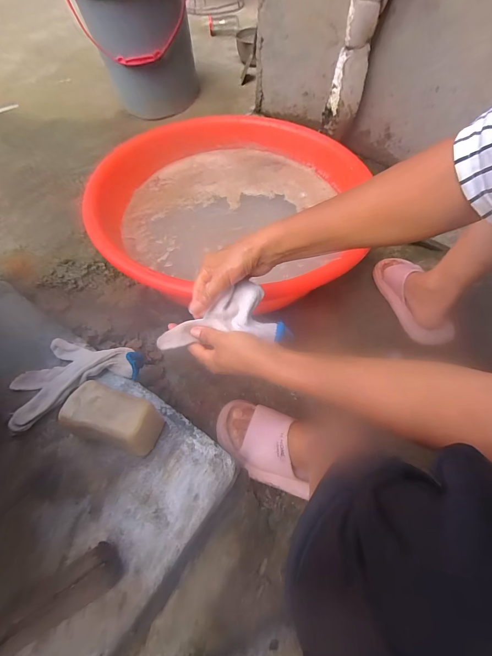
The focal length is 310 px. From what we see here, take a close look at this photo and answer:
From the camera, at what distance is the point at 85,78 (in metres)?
1.239

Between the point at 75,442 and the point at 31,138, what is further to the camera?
the point at 31,138

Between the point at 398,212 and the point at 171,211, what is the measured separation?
0.594 m

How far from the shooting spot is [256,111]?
3.459ft

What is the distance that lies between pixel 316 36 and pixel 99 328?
3.170 feet

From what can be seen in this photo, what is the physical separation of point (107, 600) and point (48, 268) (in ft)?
2.237

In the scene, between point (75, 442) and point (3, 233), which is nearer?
point (75, 442)

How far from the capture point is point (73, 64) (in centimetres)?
127.5

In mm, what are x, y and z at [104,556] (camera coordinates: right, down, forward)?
(-154, 249, 333)

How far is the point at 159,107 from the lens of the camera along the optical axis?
118.6 centimetres

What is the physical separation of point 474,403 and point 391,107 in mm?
932

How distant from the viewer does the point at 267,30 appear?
87.4 cm

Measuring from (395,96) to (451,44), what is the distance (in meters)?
0.138

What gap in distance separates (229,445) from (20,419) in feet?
0.954

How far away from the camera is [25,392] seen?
44.5 centimetres

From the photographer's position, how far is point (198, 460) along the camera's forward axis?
40.9 cm

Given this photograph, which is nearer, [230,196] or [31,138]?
[230,196]

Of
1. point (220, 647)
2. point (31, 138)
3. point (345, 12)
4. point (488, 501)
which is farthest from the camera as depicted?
point (31, 138)

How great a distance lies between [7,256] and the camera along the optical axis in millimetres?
749

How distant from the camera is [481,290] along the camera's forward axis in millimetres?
546

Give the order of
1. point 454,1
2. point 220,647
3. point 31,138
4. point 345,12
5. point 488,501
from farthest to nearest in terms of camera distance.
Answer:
point 31,138 > point 345,12 > point 454,1 > point 220,647 > point 488,501

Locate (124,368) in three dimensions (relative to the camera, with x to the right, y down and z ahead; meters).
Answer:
(-0.182, 0.061, 0.459)

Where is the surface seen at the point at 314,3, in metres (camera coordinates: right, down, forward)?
(0.176, -0.836, 0.788)
